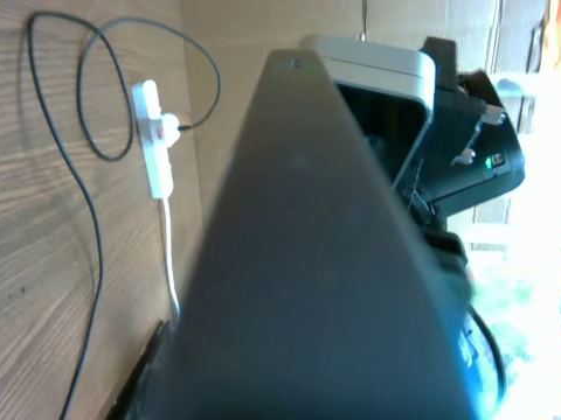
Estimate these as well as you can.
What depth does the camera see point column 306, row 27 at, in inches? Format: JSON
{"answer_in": 36.0}
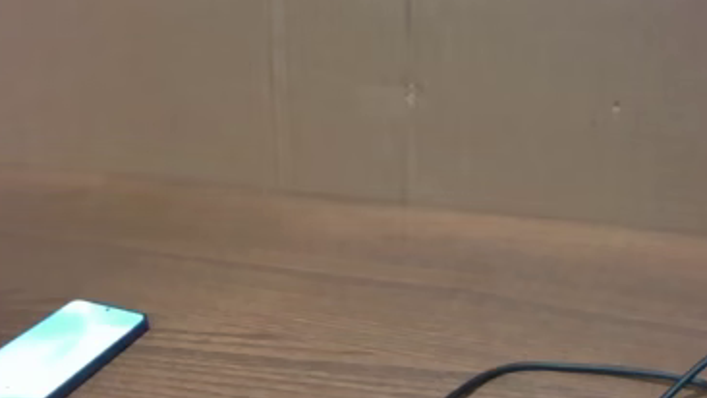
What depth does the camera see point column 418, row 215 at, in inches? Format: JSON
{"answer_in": 24.8}
